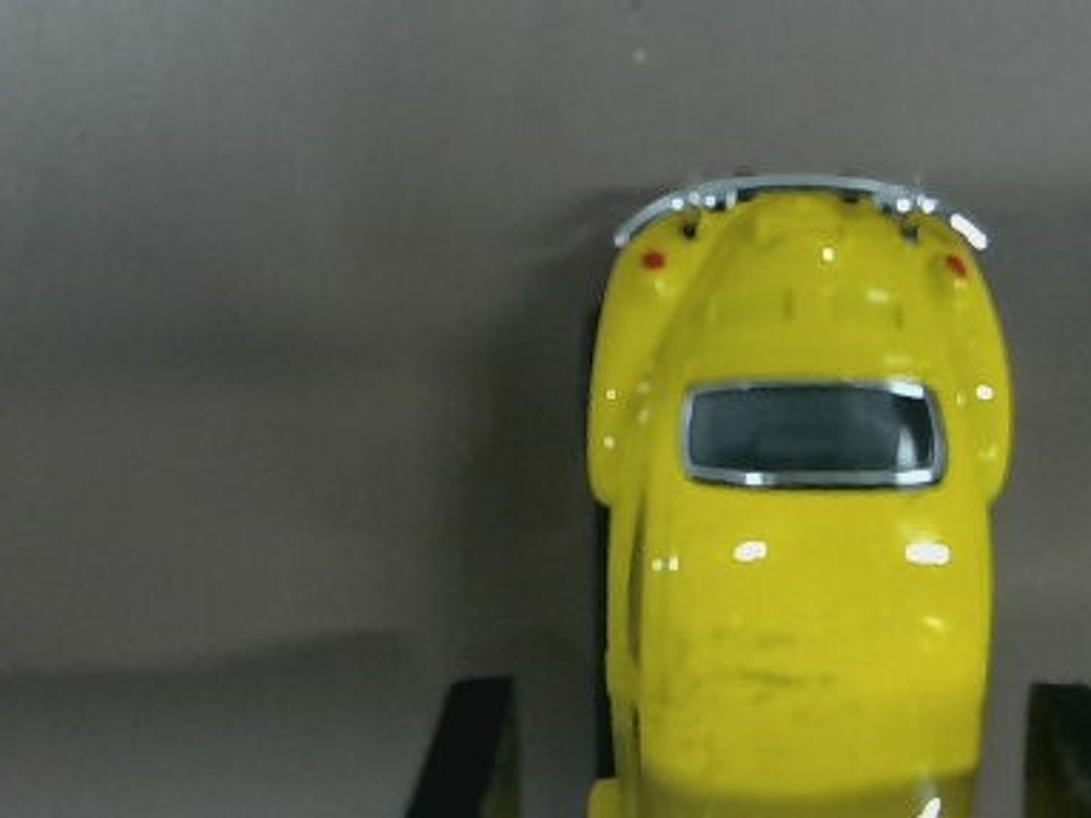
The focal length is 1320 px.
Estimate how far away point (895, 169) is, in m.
0.178
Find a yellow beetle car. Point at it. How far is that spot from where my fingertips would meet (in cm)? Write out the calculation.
Where the fingertips would meet: at (764, 751), depth ≈ 16.0 cm
Yellow beetle car: at (799, 400), depth ≈ 13.3 cm
Forward = object depth − fingertip depth = 13.3 − 16.0 = -2.7 cm
Right of the fingertips ≈ 0.1 cm
Down from the fingertips ≈ -4.5 cm
Distance = √(forward² + right² + down²) = √((-2.7)² + 0.1² + (-4.5)²) = 5.2 cm
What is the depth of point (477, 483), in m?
0.191
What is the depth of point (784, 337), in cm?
13.4
